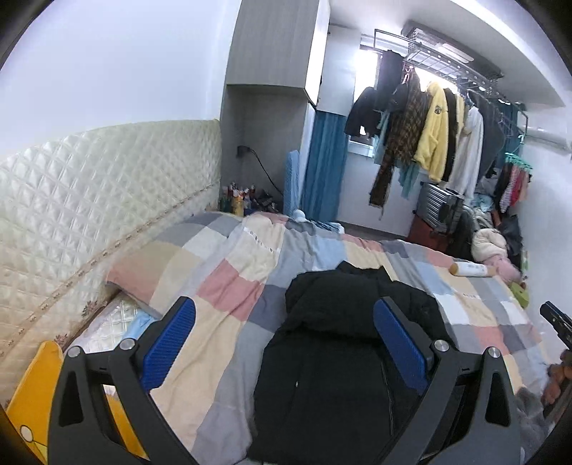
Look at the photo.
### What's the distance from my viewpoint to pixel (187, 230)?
79.9 centimetres.

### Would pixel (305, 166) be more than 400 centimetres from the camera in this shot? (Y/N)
N.

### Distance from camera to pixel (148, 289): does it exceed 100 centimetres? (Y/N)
N.

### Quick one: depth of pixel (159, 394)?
32.8 centimetres.

